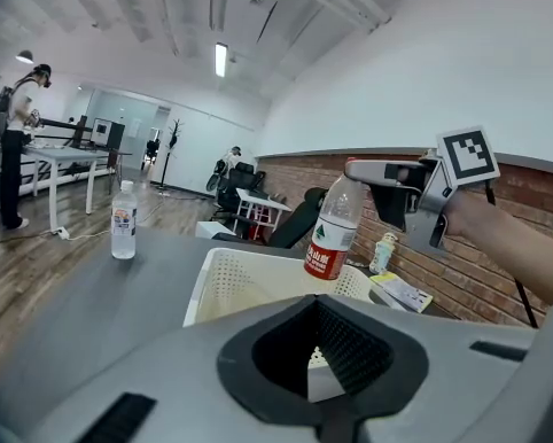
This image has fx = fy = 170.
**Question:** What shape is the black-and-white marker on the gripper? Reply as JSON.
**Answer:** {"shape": "square"}

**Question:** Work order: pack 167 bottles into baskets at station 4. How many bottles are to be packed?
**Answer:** The work order calls for 167 bottles.

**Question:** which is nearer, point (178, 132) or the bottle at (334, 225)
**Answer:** bottle at (334, 225)

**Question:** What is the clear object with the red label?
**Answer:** It is a plastic bottle.

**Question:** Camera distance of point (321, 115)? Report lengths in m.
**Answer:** 1.56

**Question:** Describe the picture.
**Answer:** A gripper holds a red-labelled bottle over a white plastic basket on a grey table, with another bottle nearby and people in the room behind.

